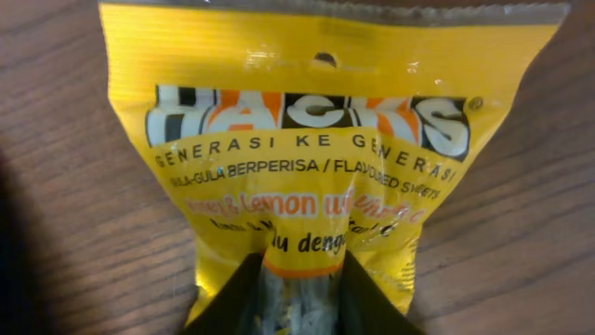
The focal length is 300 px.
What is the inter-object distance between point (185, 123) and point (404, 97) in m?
0.07

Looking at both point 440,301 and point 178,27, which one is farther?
point 440,301

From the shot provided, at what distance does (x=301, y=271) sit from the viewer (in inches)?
2.90

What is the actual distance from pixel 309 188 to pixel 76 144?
10.2 centimetres

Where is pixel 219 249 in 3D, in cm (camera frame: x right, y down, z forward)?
(-2.4, 2.6, 9.5)

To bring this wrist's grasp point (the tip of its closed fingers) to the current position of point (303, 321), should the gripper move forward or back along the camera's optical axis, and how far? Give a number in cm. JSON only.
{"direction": "back", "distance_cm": 2.0}

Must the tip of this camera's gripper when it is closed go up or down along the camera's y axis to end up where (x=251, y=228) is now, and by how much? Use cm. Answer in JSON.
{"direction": "up", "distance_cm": 1.7}

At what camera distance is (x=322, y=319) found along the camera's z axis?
7.5 cm

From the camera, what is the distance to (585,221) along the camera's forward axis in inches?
4.41

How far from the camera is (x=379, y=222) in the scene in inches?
3.41

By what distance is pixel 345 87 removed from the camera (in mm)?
93

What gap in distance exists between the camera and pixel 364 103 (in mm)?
89

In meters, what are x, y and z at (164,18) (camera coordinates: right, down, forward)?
(-0.038, -0.043, 0.088)

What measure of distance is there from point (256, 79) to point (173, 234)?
2.80 inches

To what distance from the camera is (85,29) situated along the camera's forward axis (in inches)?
4.55

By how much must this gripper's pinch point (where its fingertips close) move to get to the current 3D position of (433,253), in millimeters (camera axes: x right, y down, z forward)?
(54, -1, 21)

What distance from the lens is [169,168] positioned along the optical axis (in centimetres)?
8.5

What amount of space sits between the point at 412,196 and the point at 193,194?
0.06 m

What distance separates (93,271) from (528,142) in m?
0.18

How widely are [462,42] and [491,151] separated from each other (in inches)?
1.71

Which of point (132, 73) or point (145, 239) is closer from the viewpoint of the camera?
point (132, 73)

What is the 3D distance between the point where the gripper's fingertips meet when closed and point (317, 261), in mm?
25

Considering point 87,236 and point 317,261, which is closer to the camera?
point 317,261

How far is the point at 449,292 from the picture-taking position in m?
0.12

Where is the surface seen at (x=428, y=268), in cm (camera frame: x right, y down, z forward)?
(5.2, 4.0, 11.7)
